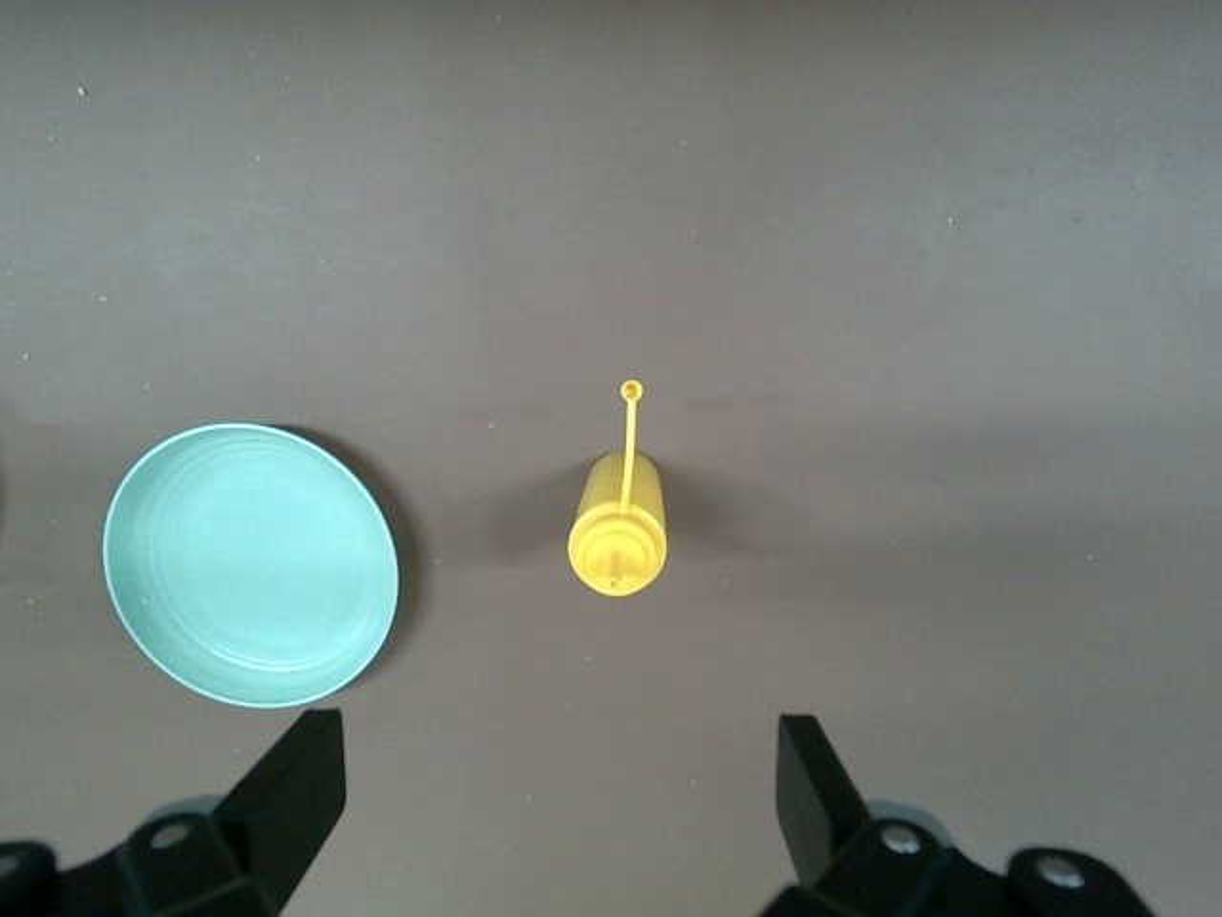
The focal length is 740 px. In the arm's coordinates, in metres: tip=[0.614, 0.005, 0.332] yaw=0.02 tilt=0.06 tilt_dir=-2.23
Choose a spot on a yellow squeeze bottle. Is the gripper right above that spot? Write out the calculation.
Yellow squeeze bottle: pixel (617, 539)
Spot straight below the gripper: (603, 525)
Error right in the picture ≈ 0.006 m
Error up in the picture ≈ -0.007 m
Picture right, in the arm's axes = (cos(yaw), sin(yaw)) = (cos(0.02), sin(0.02)) = (1.000, 0.020)
Picture up, in the arm's axes = (-sin(yaw), cos(yaw)) = (-0.020, 1.000)
Move = error right × picture right + error up × picture up = 0.006 × (1.000, 0.020) + (-0.007) × (-0.020, 1.000) = (0.006, -0.007) m
Target = tip + move = (0.614, 0.005) + (0.006, -0.007) = (0.620, -0.002) m
Distance to move = √(0.006² + (-0.007)²) = 0.009 m
Lined up (within 0.02 m)? 0.009 < 0.02, so yes
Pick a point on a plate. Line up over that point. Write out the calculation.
Plate: pixel (252, 564)
Spot straight below the gripper: (603, 525)
Error right in the picture ≈ -0.250 m
Error up in the picture ≈ -0.066 m
Picture right, in the arm's axes = (cos(yaw), sin(yaw)) = (cos(0.02), sin(0.02)) = (1.000, 0.020)
Picture up, in the arm's axes = (-sin(yaw), cos(yaw)) = (-0.020, 1.000)
Move = error right × picture right + error up × picture up = -0.250 × (1.000, 0.020) + (-0.066) × (-0.020, 1.000) = (-0.249, -0.071) m
Target = tip + move = (0.614, 0.005) + (-0.249, -0.071) = (0.365, -0.066) m
Distance to move = √((-0.249)² + (-0.071)²) = 0.259 m
Already lined up (within 0.02 m)? 0.259 ≥ 0.02, so no
